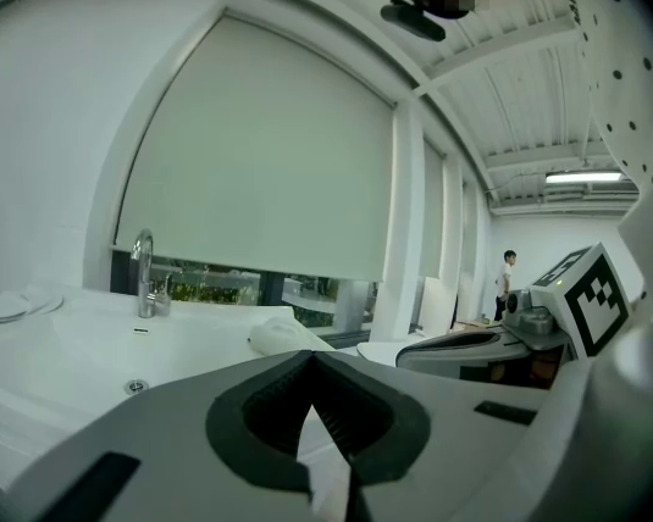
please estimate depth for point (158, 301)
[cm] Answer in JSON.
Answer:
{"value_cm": 39.7}
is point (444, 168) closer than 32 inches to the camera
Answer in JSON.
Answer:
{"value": false}
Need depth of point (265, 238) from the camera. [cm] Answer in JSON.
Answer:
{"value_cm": 82.8}
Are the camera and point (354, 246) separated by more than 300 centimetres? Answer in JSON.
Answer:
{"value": false}
